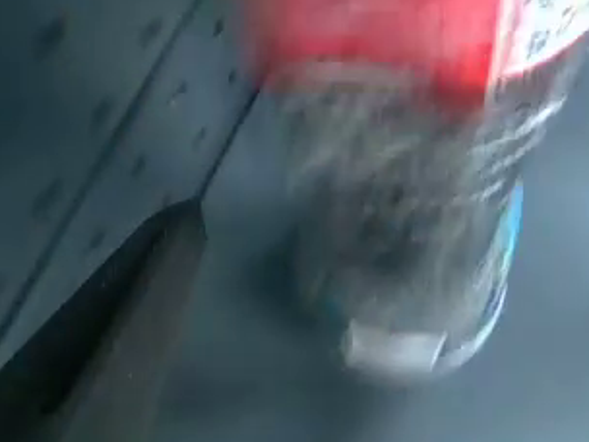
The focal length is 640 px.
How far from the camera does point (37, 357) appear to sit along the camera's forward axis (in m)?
0.09

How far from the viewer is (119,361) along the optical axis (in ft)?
0.31

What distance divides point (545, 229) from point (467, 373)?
0.188 feet

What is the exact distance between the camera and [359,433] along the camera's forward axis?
0.604 feet

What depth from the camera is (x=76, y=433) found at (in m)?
0.08

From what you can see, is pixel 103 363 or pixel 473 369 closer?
pixel 103 363

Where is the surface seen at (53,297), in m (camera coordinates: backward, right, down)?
(-0.164, -0.057, 0.019)

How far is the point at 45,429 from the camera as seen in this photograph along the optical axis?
0.264 feet

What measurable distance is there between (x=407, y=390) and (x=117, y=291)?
0.11m

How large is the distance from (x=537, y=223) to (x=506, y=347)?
46 mm

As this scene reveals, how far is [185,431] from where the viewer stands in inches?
7.49

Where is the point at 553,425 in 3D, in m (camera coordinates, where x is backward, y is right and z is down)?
(-0.176, 0.077, 0.061)

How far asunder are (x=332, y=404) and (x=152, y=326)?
0.10 meters

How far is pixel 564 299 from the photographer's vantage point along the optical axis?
0.19m

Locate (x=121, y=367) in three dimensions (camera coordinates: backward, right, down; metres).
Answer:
(-0.095, -0.024, 0.021)

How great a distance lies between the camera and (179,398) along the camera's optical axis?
0.20 meters

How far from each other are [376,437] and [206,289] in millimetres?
72

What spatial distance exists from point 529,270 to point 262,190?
0.310ft

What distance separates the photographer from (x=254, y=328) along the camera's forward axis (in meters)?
0.20
